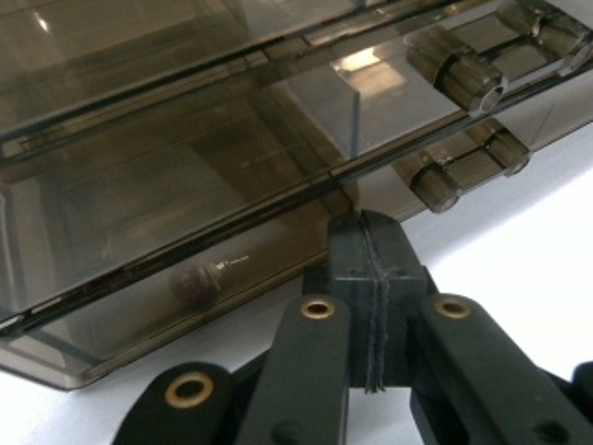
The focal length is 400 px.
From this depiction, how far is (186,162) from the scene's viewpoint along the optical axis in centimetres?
6.6

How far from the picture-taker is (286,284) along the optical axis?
0.114m

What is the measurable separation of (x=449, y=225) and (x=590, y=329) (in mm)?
46

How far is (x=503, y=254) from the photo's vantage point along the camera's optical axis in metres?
0.115

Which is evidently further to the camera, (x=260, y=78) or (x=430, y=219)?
(x=430, y=219)

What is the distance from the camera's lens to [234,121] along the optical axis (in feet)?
0.213

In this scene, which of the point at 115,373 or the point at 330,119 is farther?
the point at 115,373

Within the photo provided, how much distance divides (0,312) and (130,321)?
0.087 ft

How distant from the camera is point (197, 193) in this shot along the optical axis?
0.073m

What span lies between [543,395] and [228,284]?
7.4 centimetres

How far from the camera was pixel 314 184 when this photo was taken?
88 millimetres

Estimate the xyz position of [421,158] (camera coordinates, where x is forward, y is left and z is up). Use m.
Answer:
(0.102, -0.032, 0.016)

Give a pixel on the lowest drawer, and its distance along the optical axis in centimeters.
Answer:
(154, 279), 8.5 centimeters

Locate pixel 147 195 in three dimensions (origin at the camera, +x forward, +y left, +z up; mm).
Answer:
(67, 24, 4)

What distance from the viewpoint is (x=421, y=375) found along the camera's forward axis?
6.1cm

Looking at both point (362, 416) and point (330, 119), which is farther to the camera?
point (362, 416)

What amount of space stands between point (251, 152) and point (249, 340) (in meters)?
0.056

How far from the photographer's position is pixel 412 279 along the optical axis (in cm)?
6.4
